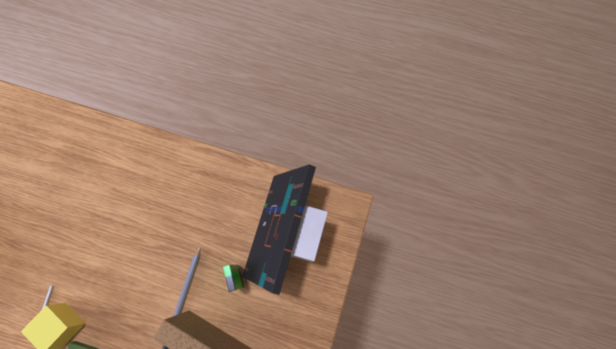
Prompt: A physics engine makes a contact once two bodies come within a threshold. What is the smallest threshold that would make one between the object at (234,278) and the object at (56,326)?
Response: approximately 192 millimetres

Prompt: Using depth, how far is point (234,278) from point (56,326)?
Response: approximately 213 millimetres

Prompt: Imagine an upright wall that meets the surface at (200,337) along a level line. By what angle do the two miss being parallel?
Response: approximately 1°

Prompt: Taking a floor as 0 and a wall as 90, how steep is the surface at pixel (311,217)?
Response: approximately 0°

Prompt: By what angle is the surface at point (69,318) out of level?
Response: approximately 90°

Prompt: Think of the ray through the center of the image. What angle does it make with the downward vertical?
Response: approximately 14°

